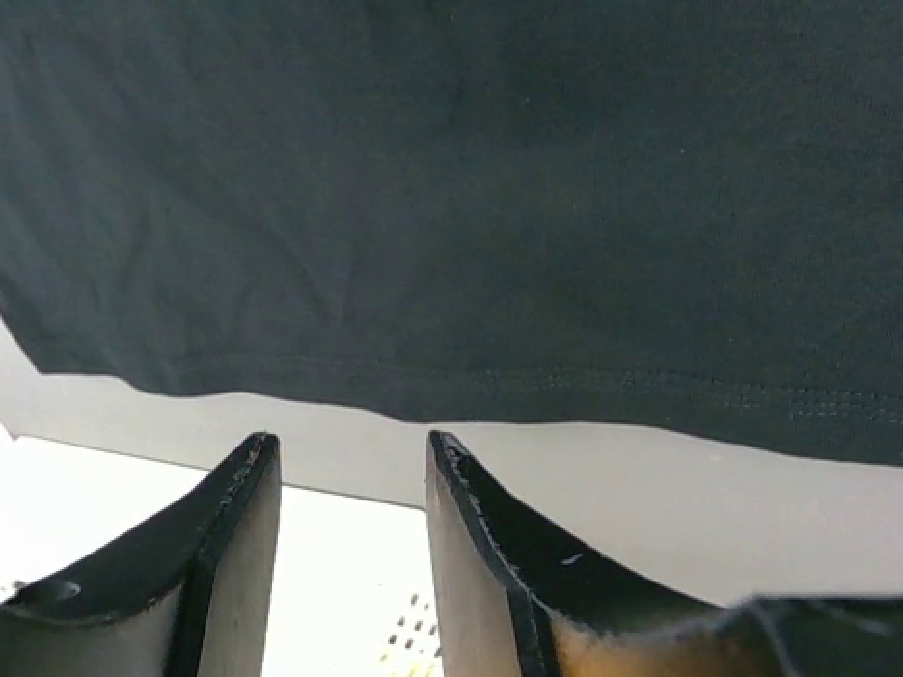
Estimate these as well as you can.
**Along the direction of approach, how far does the black cloth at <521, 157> lie ahead of the tips?
Options: 8.0 cm | 16.2 cm**
8.0 cm

**Need the left-right offset of the black cloth wrt the fingertips.
Options: 4.3 cm left | 4.3 cm right**
4.3 cm right

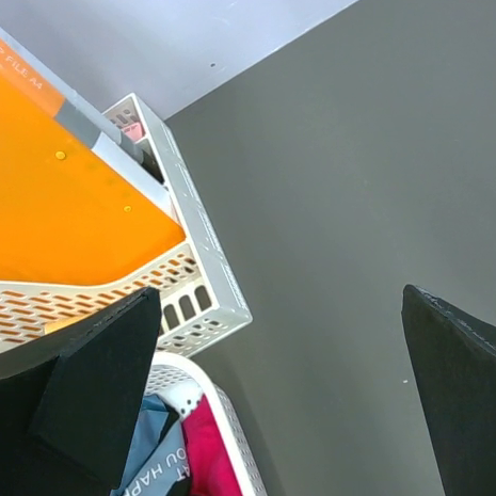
**Along the direction of approach, how far does the white basket at <177, 380> lie ahead of the tips?
Options: 19.1 cm | 9.7 cm | 6.9 cm | 13.6 cm**
9.7 cm

**Need the left-right offset of the white basket at <177, 380> wrt the fingertips.
Options: 11.1 cm right | 11.1 cm left**
11.1 cm left

